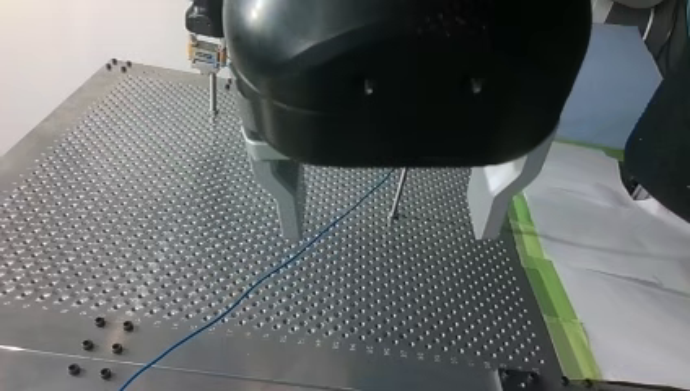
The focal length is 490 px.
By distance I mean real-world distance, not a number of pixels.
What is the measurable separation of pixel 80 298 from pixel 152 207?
17.8cm

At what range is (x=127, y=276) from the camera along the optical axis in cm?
59.5

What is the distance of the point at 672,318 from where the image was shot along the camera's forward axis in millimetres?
706

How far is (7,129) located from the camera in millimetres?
1689

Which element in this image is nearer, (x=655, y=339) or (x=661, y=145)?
(x=655, y=339)

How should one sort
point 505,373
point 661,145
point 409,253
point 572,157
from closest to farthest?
point 505,373, point 409,253, point 661,145, point 572,157

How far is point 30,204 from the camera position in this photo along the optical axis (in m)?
0.662

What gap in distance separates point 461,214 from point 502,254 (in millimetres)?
102

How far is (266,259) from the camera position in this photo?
65.5 centimetres

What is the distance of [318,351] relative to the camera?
55.4 cm

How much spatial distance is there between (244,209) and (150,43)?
3.314ft

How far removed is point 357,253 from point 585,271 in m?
0.356

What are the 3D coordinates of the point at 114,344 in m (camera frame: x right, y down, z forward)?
(-0.246, 0.139, 0.518)

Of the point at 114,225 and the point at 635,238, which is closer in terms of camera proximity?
the point at 114,225

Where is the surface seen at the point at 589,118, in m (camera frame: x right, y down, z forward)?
(0.589, -0.229, 1.222)

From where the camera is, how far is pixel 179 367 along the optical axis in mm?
510

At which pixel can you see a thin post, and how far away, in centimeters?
(399, 193), 75.4 centimeters

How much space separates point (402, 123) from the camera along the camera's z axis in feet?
0.302
